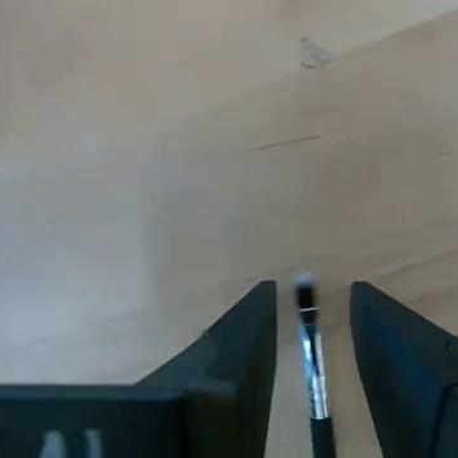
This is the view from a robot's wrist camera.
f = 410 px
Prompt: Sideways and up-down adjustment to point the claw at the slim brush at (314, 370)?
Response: left by 0.2cm, down by 1.6cm

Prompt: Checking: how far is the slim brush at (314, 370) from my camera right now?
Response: 10.9cm

